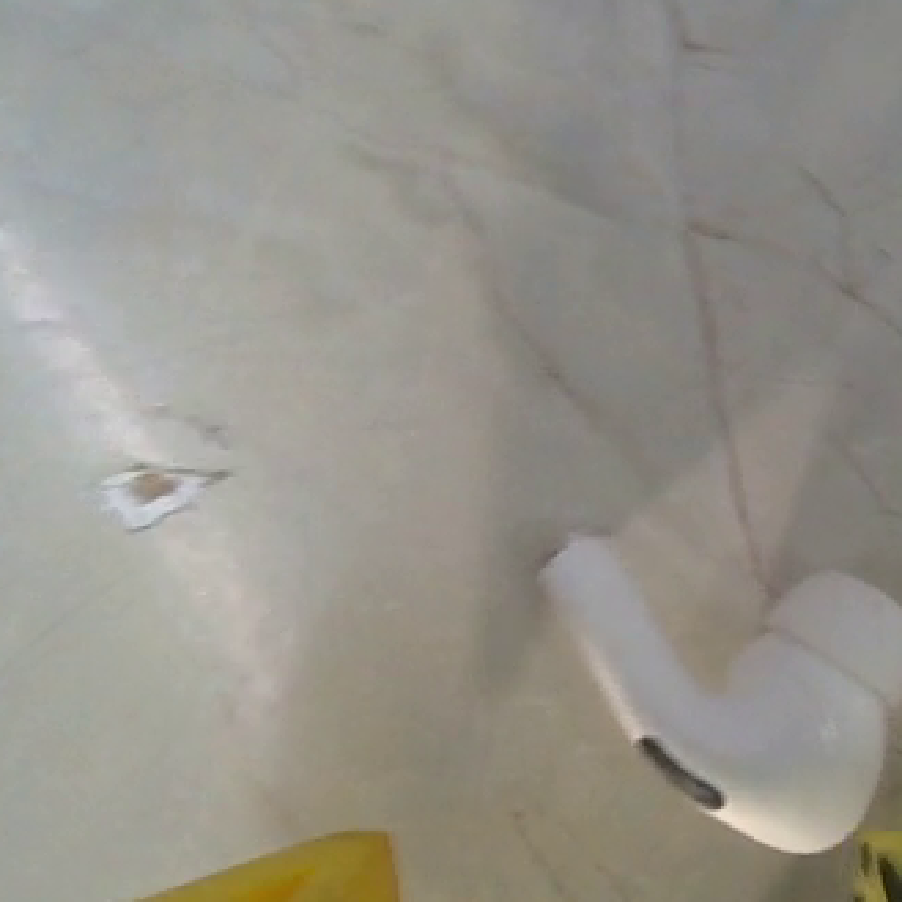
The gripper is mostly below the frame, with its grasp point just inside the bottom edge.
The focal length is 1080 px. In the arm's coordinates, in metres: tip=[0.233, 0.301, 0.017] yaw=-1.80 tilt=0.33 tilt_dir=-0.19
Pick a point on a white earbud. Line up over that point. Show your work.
White earbud: at (777, 752)
Going straight down, the gripper lands at: (627, 857)
Offset right in the picture ≈ 0.013 m
Offset up in the picture ≈ 0.011 m
Picture right, in the arm's axes = (cos(yaw), sin(yaw)) = (cos(-1.80), sin(-1.80)) = (-0.227, -0.974)
Picture up, in the arm's axes = (-sin(yaw), cos(yaw)) = (0.974, -0.227)
Move = offset right · picture right + offset up · picture up = 0.013 · (-0.227, -0.974) + 0.011 · (0.974, -0.227) = (0.008, -0.015) m
New position = tip + move = (0.233, 0.301) + (0.008, -0.015) = (0.241, 0.286) m
Distance to move = √(0.008² + (-0.015)²) = 0.017 m
Lined up before moving (within 0.02 m)? 0.017 < 0.02, so yes
